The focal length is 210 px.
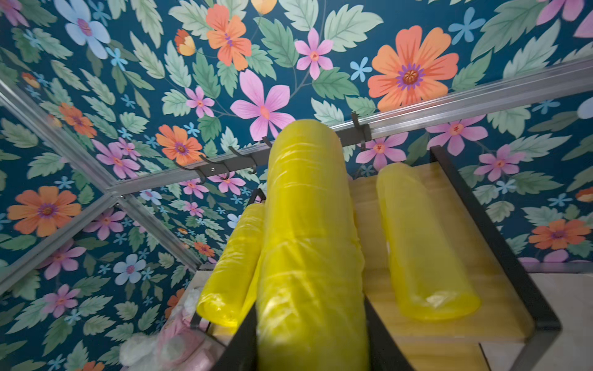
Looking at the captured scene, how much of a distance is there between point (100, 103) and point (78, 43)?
0.115 metres

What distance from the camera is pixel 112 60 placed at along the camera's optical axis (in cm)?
38.2

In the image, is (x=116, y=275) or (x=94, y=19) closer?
(x=94, y=19)

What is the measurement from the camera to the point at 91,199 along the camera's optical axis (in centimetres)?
61.0

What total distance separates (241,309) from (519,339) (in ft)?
0.694

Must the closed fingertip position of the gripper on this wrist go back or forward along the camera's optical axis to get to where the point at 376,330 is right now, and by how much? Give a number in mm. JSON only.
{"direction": "back", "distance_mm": 21}

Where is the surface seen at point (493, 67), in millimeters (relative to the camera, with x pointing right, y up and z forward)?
(256, 144, 283)

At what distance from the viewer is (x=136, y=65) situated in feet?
1.240

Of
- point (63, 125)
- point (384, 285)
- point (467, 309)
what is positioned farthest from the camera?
point (63, 125)

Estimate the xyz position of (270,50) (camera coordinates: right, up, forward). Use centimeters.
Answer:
(-5.6, 18.9, 32.1)

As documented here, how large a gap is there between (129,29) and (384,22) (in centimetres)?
40.0

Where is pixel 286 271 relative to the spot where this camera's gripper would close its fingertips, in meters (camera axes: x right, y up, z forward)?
(-0.008, 0.020, -0.021)

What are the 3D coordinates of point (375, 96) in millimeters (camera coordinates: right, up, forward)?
(112, 127, 336)

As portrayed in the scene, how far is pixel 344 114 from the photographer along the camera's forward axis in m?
0.364

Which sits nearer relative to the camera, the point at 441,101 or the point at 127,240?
the point at 441,101

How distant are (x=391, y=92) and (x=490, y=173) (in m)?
0.237

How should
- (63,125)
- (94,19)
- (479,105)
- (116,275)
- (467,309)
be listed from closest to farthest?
(467,309) < (479,105) < (94,19) < (63,125) < (116,275)

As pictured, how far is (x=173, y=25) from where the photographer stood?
0.324m

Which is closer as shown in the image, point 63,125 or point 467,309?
point 467,309

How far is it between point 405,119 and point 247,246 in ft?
0.929

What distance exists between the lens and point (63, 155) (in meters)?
0.553

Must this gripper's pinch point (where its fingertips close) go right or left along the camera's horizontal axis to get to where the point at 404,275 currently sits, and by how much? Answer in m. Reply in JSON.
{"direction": "right", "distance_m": 0.077}

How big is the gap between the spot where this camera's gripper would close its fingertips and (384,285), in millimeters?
130

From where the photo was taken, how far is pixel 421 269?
16.0cm

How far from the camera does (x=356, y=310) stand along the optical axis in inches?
2.85

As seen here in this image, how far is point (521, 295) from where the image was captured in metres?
0.139

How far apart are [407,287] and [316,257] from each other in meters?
0.121
